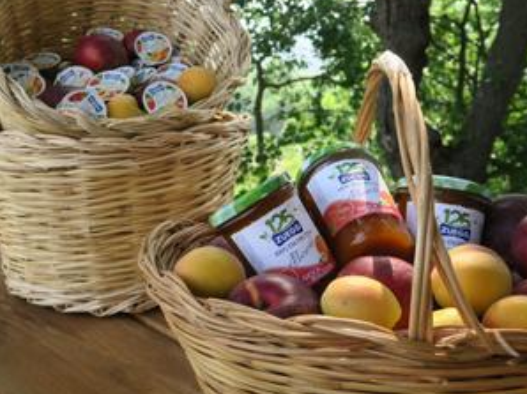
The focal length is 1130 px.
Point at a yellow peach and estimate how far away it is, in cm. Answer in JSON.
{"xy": [361, 301], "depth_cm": 77.2}
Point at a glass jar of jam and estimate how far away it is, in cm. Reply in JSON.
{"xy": [274, 232], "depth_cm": 88.5}
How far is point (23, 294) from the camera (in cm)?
120.3
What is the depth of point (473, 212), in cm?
90.4
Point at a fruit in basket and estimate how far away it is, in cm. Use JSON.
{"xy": [276, 295], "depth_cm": 81.1}
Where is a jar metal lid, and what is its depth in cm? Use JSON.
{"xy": [451, 186], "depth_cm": 91.3}
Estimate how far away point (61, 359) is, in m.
1.064
